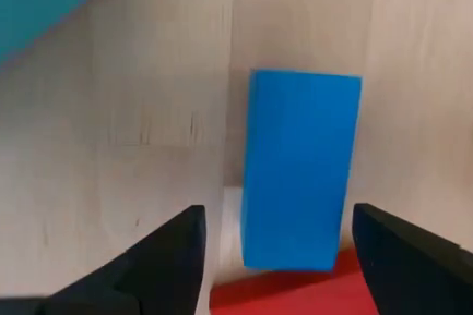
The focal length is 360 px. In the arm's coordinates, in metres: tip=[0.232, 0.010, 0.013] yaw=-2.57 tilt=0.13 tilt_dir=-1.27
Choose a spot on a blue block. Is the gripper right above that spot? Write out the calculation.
Blue block: at (300, 171)
Where the gripper would land: (275, 224)
Offset right in the picture ≈ 0.008 m
Offset up in the picture ≈ 0.018 m
Picture right, in the arm's axes = (cos(yaw), sin(yaw)) = (cos(-2.57), sin(-2.57)) = (-0.841, -0.541)
Picture up, in the arm's axes = (-sin(yaw), cos(yaw)) = (0.541, -0.841)
Move = offset right × picture right + offset up × picture up = 0.008 × (-0.841, -0.541) + 0.018 × (0.541, -0.841) = (0.003, -0.019) m
Target = tip + move = (0.232, 0.010) + (0.003, -0.019) = (0.235, -0.009) m
Length of the move = √(0.003² + (-0.019)²) = 0.019 m
Lined up (within 0.02 m)? 0.019 < 0.02, so yes
